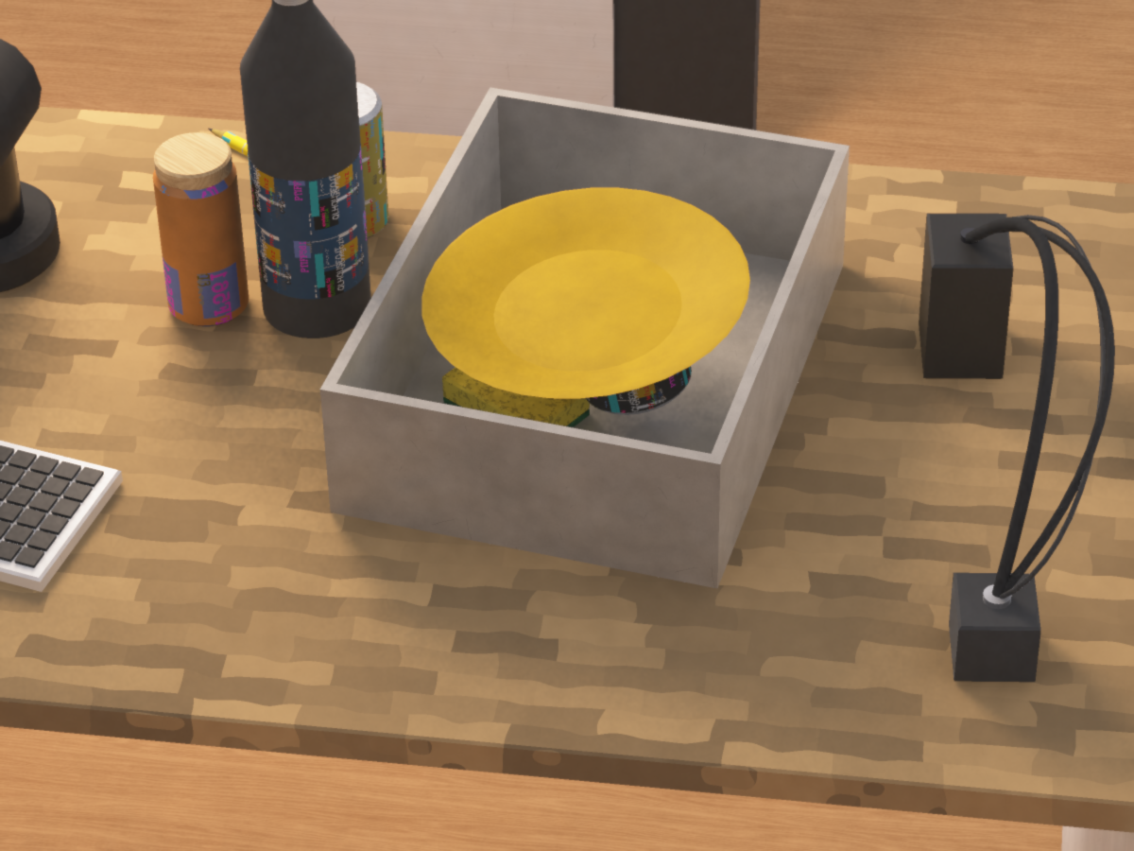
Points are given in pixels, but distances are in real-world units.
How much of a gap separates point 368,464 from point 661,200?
1.079 feet

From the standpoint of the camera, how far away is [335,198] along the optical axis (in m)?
2.48

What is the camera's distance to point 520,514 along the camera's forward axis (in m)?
2.35

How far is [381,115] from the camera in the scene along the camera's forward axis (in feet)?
8.54

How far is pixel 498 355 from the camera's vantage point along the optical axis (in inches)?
94.51

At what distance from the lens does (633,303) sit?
2.44 metres

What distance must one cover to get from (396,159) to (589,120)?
0.734 ft

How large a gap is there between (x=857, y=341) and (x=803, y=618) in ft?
1.06

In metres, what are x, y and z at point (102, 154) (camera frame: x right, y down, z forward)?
(-0.399, -0.233, 2.759)

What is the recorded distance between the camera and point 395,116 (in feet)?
13.56

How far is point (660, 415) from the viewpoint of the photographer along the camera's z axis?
248.0 cm

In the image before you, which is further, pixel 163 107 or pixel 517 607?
pixel 163 107

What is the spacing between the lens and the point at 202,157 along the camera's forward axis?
2494mm

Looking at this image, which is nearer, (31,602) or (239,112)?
(31,602)

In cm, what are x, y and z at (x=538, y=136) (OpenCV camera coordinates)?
(-2.4, -23.6, 262.3)

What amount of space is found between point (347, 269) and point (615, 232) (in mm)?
216

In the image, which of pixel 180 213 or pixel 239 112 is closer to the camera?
pixel 180 213

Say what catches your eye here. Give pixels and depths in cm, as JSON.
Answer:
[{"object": "jar", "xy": [200, 229], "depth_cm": 250.6}]
